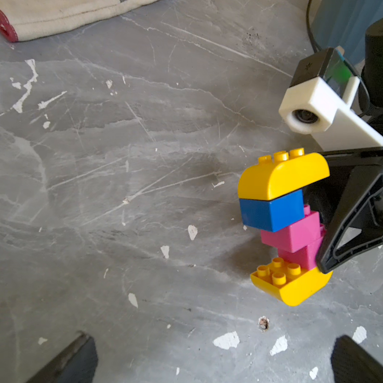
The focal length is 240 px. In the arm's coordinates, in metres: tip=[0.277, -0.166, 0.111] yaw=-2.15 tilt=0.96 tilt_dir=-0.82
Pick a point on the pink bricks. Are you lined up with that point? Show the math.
Pink bricks: pixel (290, 237)
Where the gripper would land if it went straight down: (165, 342)
Gap right in the image ≈ 0.069 m
Gap up in the image ≈ 0.062 m
Image right, in the arm's axes = (cos(yaw), sin(yaw)) = (cos(-2.15), sin(-2.15)) = (-0.547, -0.837)
Image up, in the arm's axes = (-sin(yaw), cos(yaw)) = (0.837, -0.547)
Move = gap right * image right + gap up * image up = 0.069 * (-0.547, -0.837) + 0.062 * (0.837, -0.547) = (0.014, -0.092) m
New position = tip + move = (0.277, -0.166) + (0.014, -0.092) = (0.291, -0.258) m
Distance to move = sqrt(0.014^2 + (-0.092)^2) = 0.093 m
Lined up (within 0.02 m)? 0.093 >= 0.02, so no
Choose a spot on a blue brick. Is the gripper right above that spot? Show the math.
Blue brick: pixel (270, 212)
Where the gripper would land if it went straight down: (165, 342)
Gap right in the image ≈ 0.050 m
Gap up in the image ≈ 0.073 m
Image right, in the arm's axes = (cos(yaw), sin(yaw)) = (cos(-2.15), sin(-2.15)) = (-0.547, -0.837)
Image up, in the arm's axes = (-sin(yaw), cos(yaw)) = (0.837, -0.547)
Move = gap right * image right + gap up * image up = 0.050 * (-0.547, -0.837) + 0.073 * (0.837, -0.547) = (0.034, -0.082) m
New position = tip + move = (0.277, -0.166) + (0.034, -0.082) = (0.311, -0.248) m
Distance to move = sqrt(0.034^2 + (-0.082)^2) = 0.089 m
Lined up (within 0.02 m)? 0.089 >= 0.02, so no
